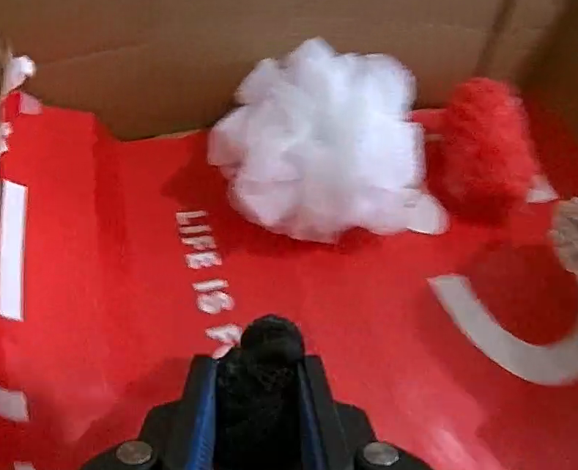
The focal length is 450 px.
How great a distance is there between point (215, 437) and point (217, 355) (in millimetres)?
74

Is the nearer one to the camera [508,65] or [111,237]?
[111,237]

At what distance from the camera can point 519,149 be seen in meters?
0.227

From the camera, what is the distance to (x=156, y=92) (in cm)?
21.2

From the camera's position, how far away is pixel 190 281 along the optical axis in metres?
0.193

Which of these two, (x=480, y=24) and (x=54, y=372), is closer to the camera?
(x=54, y=372)

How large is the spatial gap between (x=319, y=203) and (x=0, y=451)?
14.3 centimetres

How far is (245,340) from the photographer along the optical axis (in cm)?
11.6

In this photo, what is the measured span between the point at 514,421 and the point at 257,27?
22.2 cm

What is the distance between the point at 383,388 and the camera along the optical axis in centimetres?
17.8

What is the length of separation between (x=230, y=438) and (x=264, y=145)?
0.109 metres

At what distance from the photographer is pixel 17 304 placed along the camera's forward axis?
0.135 m

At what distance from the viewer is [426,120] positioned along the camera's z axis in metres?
0.284

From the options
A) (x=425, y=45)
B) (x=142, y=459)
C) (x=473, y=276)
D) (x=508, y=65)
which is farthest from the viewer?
(x=508, y=65)

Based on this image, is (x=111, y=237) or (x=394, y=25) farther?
(x=394, y=25)

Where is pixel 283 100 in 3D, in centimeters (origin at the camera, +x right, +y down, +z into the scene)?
(-0.2, -5.5, 17.8)

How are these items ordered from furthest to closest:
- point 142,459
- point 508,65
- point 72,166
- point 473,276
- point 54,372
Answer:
point 508,65
point 473,276
point 72,166
point 54,372
point 142,459

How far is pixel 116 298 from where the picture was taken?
16.8 centimetres

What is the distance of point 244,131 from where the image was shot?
0.175 m

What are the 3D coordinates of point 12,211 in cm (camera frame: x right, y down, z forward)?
(-10.6, -1.0, 15.0)

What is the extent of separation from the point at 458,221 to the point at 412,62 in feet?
0.322

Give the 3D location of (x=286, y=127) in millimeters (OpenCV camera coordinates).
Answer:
(-1, -42, 174)

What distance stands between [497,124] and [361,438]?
0.200 metres
